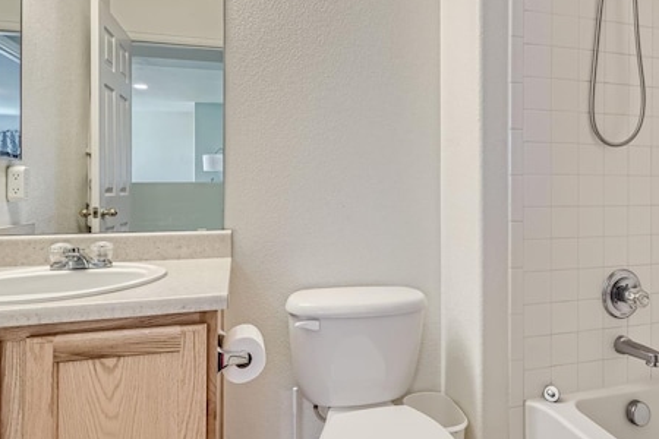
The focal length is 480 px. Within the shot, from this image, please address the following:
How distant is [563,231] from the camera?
5.16ft

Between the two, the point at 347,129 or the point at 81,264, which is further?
the point at 347,129

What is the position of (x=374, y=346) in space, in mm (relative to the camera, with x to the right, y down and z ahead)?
(149, 407, 1550)

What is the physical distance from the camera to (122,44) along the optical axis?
1653 mm

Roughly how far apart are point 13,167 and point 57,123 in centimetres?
19

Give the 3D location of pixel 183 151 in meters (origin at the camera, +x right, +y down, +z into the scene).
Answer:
(-0.49, -0.24, 1.69)

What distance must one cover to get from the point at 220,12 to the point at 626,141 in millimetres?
1502

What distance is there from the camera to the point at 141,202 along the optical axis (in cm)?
169

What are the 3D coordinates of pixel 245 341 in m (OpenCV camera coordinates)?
(-0.22, 0.32, 1.31)

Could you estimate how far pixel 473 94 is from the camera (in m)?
1.55

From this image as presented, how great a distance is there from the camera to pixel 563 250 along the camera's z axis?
5.17ft

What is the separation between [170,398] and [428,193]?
113cm

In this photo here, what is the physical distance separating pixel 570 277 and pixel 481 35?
88 centimetres

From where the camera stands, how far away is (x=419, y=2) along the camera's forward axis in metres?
1.79

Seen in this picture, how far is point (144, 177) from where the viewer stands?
1694mm

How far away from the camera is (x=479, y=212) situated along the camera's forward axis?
1537 mm

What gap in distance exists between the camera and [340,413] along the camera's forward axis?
4.97ft

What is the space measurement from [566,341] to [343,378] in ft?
2.53

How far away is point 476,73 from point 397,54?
38 centimetres
